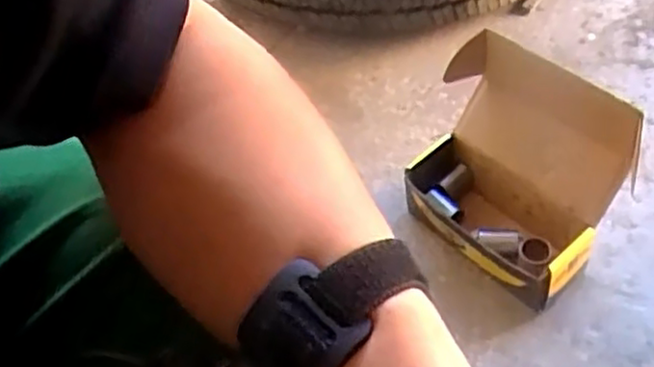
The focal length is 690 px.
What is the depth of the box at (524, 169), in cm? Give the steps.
Endpoints: (571, 71), (467, 258)
True size ≈ 20.1 cm
Apparent size = √((571 - 467)² + (258 - 71)²) = 214 px
Distance = focal length · true size / apparent size = 690 · 20.1 / 214 = 64.8 cm
